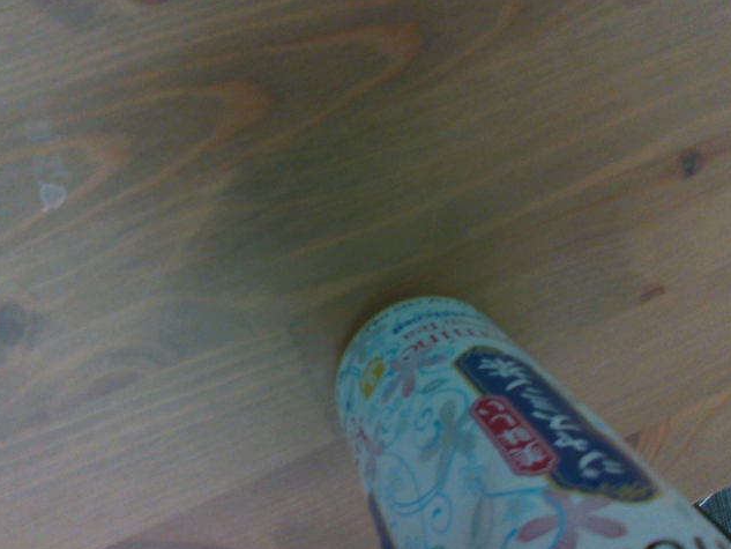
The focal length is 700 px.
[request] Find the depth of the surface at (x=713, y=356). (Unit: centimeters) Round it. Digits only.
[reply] 25
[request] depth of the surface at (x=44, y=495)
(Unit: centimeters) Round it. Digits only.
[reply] 21
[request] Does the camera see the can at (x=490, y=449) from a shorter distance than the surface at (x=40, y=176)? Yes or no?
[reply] yes
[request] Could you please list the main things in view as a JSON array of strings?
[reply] ["patterned drink can", "wooden surface"]
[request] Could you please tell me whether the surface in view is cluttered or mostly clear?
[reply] Mostly clear
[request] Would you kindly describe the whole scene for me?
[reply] A pale drink can with a floral, swirling pattern and dark blue and red labels with Japanese writing is seen against a wooden surface. The wood has visible grain, a few dark knots and a small whitish mark. The photo is dim and slightly blurry.
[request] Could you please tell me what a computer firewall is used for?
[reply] Blocking unwanted network traffic
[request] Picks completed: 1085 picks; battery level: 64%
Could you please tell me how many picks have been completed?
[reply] 1085 picks have been completed.
